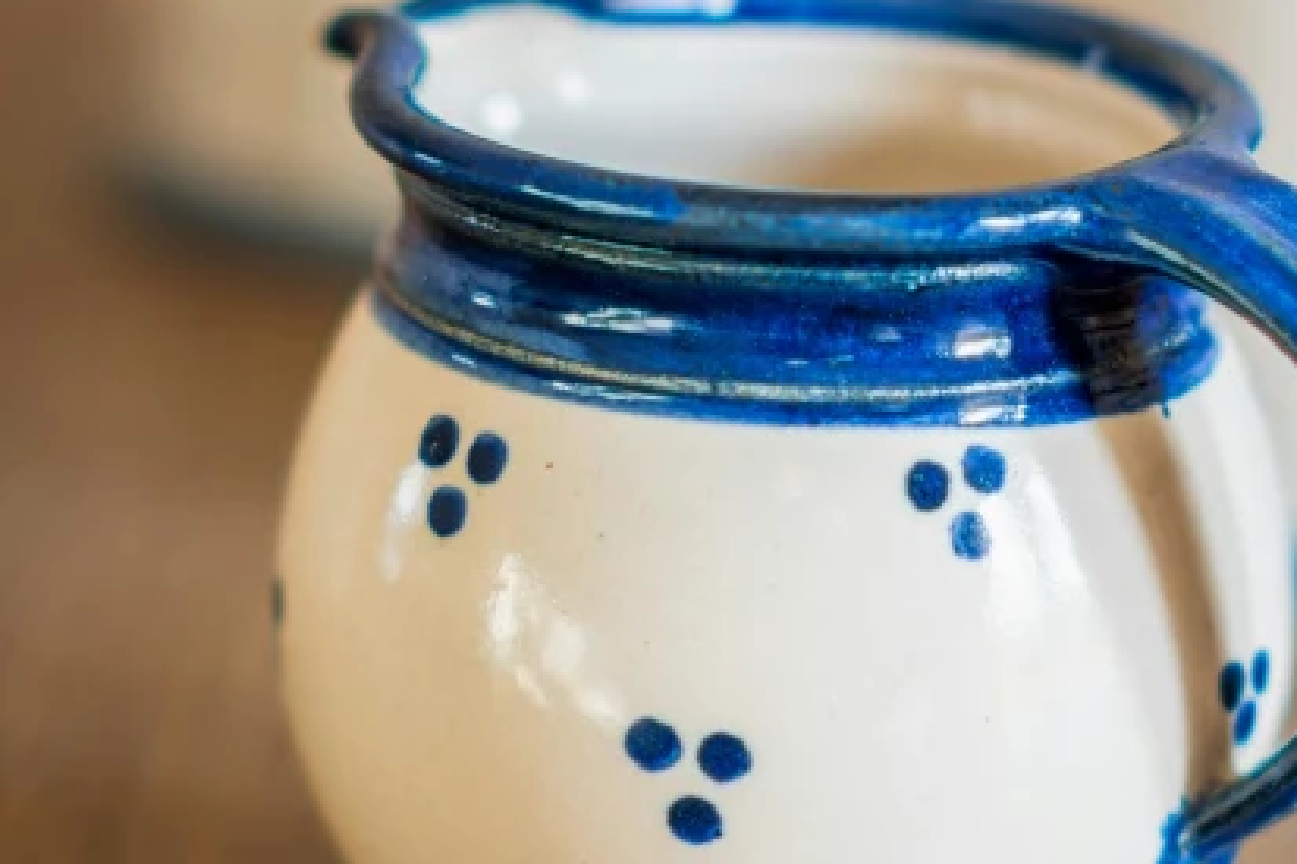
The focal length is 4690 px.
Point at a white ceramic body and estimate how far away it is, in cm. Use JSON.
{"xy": [818, 664], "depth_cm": 37.3}
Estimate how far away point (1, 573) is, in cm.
52.9
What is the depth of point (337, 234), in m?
0.634
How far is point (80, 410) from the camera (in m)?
0.586
